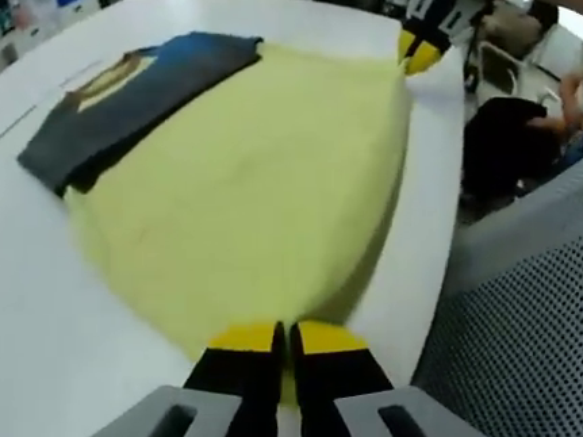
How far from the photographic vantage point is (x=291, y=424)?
0.12m

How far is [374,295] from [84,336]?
183mm

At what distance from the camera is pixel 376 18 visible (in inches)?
19.42

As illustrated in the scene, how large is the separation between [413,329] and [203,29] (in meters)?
0.54

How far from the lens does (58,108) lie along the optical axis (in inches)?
10.57

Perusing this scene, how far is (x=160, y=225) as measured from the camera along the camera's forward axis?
0.18 metres

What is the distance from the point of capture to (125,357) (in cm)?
13.3

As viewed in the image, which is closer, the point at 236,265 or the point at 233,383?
the point at 233,383

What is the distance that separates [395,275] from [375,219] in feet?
0.14

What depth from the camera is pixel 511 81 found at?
3.775 feet

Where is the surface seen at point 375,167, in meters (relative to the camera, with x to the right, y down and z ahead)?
(0.066, -0.040, 0.216)

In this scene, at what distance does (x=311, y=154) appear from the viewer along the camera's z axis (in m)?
0.22

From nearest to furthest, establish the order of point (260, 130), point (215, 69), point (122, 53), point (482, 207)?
point (260, 130)
point (215, 69)
point (122, 53)
point (482, 207)

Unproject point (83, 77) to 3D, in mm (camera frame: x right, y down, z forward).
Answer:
(-337, -221, 331)

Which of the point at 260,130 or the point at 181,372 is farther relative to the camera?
the point at 260,130

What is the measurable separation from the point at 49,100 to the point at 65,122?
13.2 cm

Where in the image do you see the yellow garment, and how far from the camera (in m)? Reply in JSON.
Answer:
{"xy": [253, 186], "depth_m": 0.204}

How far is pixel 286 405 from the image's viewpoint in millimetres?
128
